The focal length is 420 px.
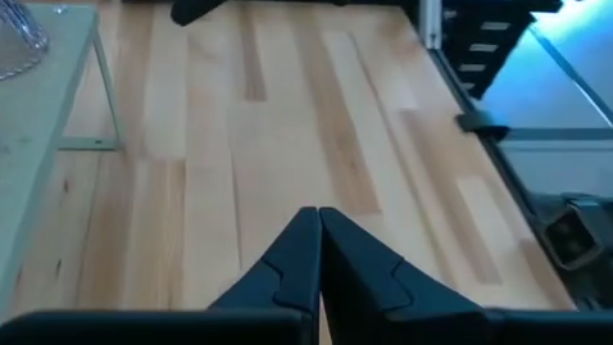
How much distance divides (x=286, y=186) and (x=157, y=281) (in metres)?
0.150

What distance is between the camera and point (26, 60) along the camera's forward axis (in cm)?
26.0

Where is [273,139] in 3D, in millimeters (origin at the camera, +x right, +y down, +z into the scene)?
(-36, -37, 453)

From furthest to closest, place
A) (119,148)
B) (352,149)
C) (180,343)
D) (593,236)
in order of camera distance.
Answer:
(352,149) → (119,148) → (593,236) → (180,343)

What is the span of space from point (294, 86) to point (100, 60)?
23.2 cm

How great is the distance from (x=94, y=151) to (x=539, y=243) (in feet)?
1.474

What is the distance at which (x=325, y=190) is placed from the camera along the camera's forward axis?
420 mm

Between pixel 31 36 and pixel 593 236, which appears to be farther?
pixel 593 236

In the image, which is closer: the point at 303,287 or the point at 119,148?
the point at 303,287

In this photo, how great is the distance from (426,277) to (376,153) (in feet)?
1.310

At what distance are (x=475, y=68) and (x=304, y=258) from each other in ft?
2.666

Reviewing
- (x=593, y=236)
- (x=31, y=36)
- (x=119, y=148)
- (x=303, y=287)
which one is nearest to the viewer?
(x=303, y=287)

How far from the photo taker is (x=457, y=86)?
0.566 meters

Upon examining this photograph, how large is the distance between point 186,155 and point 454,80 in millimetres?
375

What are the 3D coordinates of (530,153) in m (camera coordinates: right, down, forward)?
(0.851, -0.075, 1.627)

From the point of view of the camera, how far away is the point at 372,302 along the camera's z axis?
6.3 centimetres

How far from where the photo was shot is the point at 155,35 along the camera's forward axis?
53.9 centimetres

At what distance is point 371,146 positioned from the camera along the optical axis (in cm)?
46.8

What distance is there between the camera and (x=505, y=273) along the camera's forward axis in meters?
0.393

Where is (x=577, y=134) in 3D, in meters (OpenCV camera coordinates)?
(1.133, -0.163, 1.789)

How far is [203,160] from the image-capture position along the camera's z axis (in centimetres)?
42.0

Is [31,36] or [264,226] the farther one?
[264,226]

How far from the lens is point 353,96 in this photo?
1.705ft
